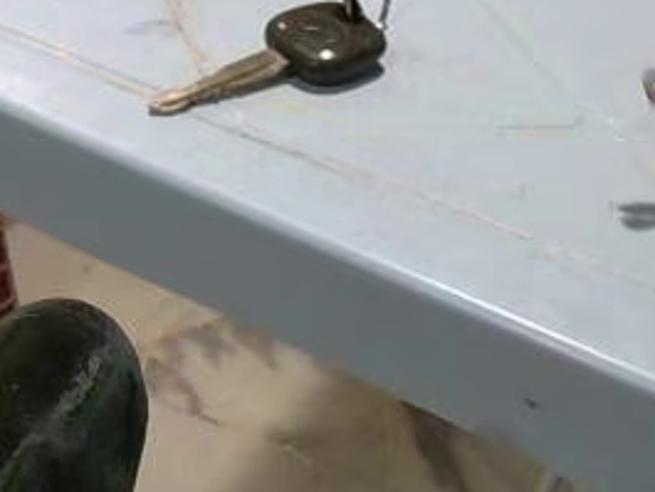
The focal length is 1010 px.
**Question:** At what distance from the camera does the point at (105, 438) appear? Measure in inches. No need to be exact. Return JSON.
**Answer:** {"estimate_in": 4}

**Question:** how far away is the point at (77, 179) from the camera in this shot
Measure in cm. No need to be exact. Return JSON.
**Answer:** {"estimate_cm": 28}

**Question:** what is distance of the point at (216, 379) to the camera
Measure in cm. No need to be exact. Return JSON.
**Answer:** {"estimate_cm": 120}

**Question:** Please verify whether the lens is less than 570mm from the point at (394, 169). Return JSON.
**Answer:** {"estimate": true}

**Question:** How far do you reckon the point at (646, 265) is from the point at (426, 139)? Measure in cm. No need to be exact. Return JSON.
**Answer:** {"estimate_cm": 7}

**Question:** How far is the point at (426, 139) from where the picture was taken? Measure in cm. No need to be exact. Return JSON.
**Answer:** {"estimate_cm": 29}

